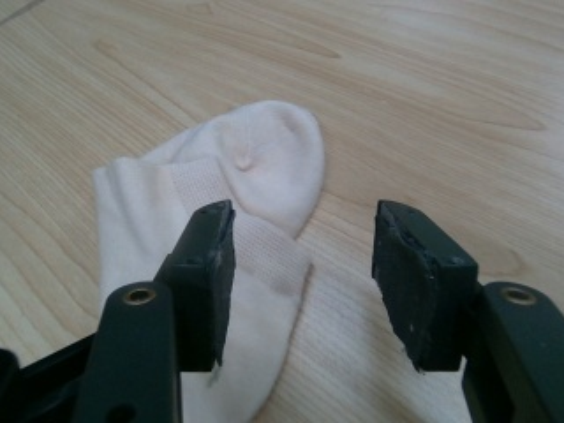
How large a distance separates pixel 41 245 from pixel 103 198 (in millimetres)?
41

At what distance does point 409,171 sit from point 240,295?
83mm

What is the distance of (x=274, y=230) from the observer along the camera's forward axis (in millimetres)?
135

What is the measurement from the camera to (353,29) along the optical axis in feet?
0.677

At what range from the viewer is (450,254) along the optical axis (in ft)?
0.239

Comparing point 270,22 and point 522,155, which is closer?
point 522,155

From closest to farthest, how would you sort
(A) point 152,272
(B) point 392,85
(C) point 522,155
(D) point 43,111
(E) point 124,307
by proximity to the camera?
1. (E) point 124,307
2. (A) point 152,272
3. (C) point 522,155
4. (B) point 392,85
5. (D) point 43,111

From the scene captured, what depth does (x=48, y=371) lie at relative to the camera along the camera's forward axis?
0.199 ft

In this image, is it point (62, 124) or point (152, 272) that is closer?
point (152, 272)

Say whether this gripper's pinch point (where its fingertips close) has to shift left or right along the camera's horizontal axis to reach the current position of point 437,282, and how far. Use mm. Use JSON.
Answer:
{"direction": "right", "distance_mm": 22}

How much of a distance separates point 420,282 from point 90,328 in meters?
0.119

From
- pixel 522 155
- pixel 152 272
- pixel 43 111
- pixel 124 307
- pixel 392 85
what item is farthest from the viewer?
pixel 43 111

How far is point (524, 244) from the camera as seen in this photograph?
0.436 feet

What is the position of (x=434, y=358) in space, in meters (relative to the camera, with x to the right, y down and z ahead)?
(0.029, 0.028, 0.074)

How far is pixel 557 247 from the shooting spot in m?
0.131

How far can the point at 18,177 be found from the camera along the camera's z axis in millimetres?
184

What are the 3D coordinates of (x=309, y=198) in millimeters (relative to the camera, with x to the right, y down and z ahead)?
(11, -5, 150)

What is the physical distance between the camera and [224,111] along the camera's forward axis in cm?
18.7

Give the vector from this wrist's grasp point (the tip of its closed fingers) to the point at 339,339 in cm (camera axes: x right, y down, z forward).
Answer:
(1.2, 3.5, 1.2)

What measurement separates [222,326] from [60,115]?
0.180 meters

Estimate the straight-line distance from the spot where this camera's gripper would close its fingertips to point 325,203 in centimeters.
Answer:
4.2

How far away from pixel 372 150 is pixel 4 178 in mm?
177

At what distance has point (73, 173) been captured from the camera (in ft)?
0.592

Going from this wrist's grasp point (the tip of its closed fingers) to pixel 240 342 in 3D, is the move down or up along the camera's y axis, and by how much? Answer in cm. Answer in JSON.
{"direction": "down", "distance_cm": 3.7}

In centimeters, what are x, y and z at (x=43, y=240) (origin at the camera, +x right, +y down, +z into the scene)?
(-10.3, 1.2, 16.2)

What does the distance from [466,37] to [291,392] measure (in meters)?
0.183

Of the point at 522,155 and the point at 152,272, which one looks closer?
the point at 152,272
